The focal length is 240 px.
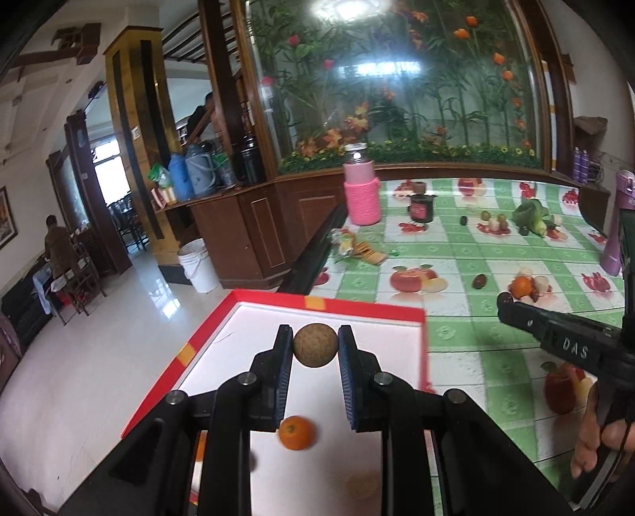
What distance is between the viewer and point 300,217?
5.002 ft

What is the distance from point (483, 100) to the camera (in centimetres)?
90.3

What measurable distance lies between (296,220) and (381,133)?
75.7 centimetres

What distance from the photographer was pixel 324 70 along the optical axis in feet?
3.42

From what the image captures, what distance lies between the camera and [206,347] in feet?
0.92

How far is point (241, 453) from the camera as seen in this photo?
0.152 feet

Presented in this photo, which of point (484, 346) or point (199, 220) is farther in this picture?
point (199, 220)

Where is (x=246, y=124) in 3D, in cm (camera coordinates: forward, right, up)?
(141.9, -46.9, 98.3)

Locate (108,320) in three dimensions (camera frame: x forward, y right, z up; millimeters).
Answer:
(1720, -2024, -510)

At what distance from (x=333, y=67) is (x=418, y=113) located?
54.2 centimetres

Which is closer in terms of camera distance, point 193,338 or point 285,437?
point 285,437

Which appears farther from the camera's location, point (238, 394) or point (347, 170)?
point (347, 170)

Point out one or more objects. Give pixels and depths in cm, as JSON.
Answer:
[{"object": "lone date", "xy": [479, 281], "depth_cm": 29.5}, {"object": "round brown fruit", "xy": [316, 345], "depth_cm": 10.6}, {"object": "box", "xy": [330, 305], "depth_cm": 29.8}]

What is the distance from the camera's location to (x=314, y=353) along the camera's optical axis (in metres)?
0.11

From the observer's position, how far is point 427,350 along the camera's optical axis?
21.2 cm

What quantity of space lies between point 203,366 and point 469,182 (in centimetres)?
73.0

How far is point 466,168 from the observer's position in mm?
1062

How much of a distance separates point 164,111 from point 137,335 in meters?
1.86
